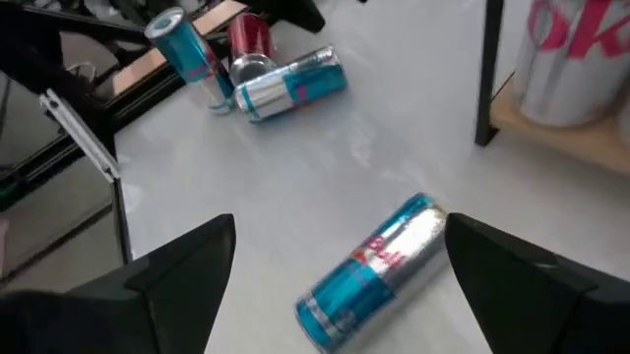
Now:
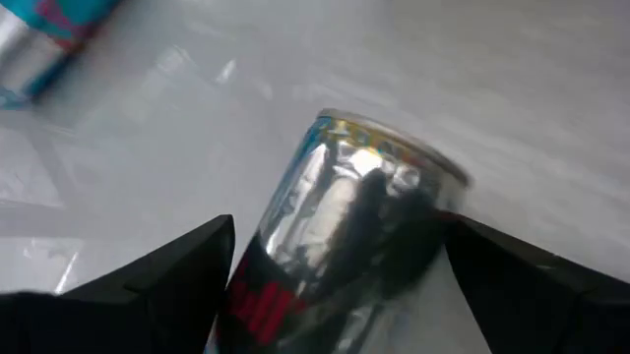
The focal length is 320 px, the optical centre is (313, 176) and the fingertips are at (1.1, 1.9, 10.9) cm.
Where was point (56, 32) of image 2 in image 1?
[295, 98]
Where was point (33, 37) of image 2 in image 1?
[285, 97]
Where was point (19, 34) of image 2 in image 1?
[282, 94]
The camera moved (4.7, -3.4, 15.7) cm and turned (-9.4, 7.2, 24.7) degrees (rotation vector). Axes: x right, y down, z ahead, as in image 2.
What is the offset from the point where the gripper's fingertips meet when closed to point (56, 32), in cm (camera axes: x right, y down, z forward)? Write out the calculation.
Same point in image 1: (295, 98)
Lens distortion: small
Without the rotation = (295, 98) rotated by (9.4, -7.2, -24.7) degrees = (208, 64)
Parallax in x = 208 − 56 = 152 px
Pixels from centre = 208 − 313 = -105 px
Depth = (focal length × move right − pixels from centre × move ahead) ÷ parallax = (320 × 4.7 − (-105) × 15.7) ÷ 152 = (1504 − (-1648.5)) ÷ 152 = 3152.5 ÷ 152 = 20.7 cm
Right of the camera ≈ -16.8 cm
Down from the camera ≈ -9.5 cm
From the fingertips = (right, down, depth) − fingertips = (-16.8, -9.5, 20.7) − (1.1, 1.9, 10.9) = (-17.9, -11.4, 9.8) cm
If I closed now, would that point be between the fingertips? no
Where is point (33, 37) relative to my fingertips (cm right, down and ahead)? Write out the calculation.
Same point in image 1: (285, 97)
Lens distortion: small
Without the rotation = (285, 97) rotated by (9.4, -7.2, -24.7) degrees = (197, 67)
Parallax in x = 197 − 33 = 164 px
Pixels from centre = 197 − 313 = -116 px
Depth = (focal length × move right − pixels from centre × move ahead) ÷ parallax = (320 × 4.7 − (-116) × 15.7) ÷ 164 = (1504 − (-1821.2)) ÷ 164 = 3325.2 ÷ 164 = 20.3 cm
Right of the camera ≈ -18.0 cm
Down from the camera ≈ -8.9 cm
From the fingertips = (right, down, depth) − fingertips = (-18.0, -8.9, 20.3) − (1.1, 1.9, 10.9) = (-19.1, -10.8, 9.4) cm
If I closed now, would that point be between the fingertips? no
